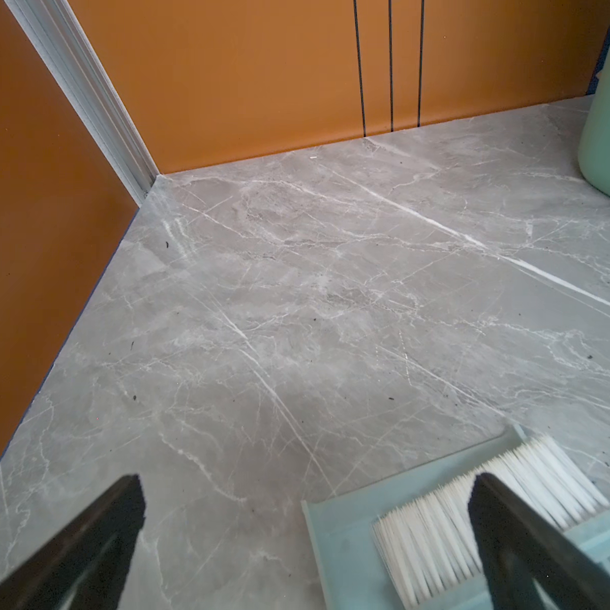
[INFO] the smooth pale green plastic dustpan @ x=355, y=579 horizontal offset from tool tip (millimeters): right by 26
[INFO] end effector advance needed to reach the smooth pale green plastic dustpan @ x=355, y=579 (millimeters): 36
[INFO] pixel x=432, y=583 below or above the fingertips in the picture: below
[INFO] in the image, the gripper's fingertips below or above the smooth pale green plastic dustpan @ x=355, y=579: above
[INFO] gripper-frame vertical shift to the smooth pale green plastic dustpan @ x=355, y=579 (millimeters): down by 113
